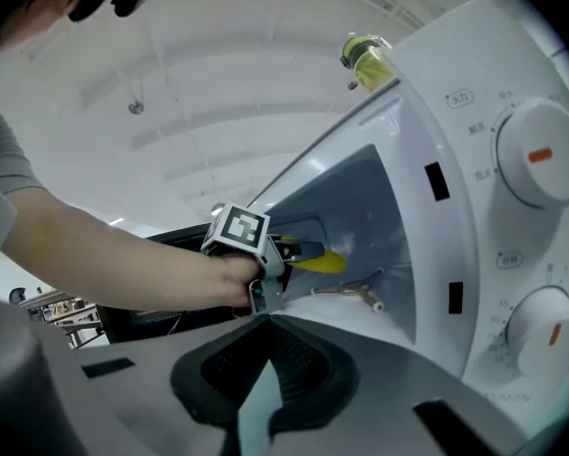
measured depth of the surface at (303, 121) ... 132.0 inches.
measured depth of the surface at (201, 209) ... 216.7 inches.
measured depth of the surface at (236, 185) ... 198.9 inches.
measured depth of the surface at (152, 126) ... 78.4 inches.
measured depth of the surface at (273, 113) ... 113.8 inches.
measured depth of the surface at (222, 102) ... 88.0 inches.
